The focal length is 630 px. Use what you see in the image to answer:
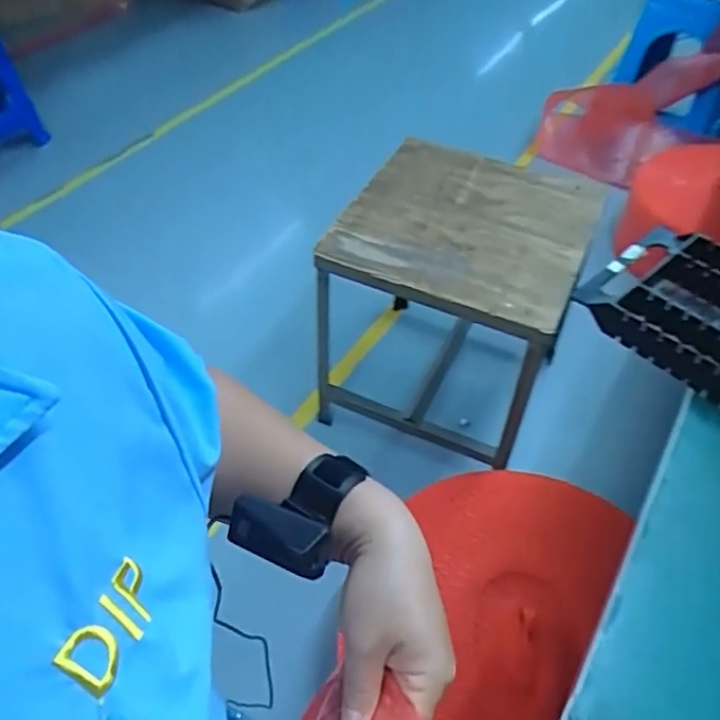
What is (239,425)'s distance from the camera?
1.500ft

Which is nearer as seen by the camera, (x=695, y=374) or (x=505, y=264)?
(x=695, y=374)

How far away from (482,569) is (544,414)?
0.67 m

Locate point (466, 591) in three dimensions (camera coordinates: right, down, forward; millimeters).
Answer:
(154, 334, 912)

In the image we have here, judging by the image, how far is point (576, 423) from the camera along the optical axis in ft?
4.92

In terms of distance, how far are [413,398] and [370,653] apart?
1.11 meters

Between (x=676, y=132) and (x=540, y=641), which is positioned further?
(x=676, y=132)

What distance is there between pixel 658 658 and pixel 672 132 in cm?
188.7

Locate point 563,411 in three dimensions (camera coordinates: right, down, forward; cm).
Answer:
(48.5, 12.2, 150.2)

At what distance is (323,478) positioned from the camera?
415 millimetres

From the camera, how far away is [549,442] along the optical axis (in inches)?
60.75

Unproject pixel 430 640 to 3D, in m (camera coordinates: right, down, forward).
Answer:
(0.041, 0.163, 0.368)

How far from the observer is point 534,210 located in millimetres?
1092

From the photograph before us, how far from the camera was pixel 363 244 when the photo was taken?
1.03 meters

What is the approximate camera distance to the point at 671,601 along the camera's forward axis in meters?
0.39

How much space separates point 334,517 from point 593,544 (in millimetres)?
694

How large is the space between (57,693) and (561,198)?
1094 millimetres

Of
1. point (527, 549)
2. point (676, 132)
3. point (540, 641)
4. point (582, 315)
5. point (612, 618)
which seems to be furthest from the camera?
point (676, 132)

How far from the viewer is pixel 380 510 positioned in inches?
16.25

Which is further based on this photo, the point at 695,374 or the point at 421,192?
the point at 421,192

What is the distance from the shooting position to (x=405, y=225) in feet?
3.74

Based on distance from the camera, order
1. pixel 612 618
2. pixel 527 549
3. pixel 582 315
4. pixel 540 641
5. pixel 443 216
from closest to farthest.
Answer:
pixel 612 618 → pixel 540 641 → pixel 527 549 → pixel 443 216 → pixel 582 315

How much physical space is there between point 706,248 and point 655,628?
0.34 metres
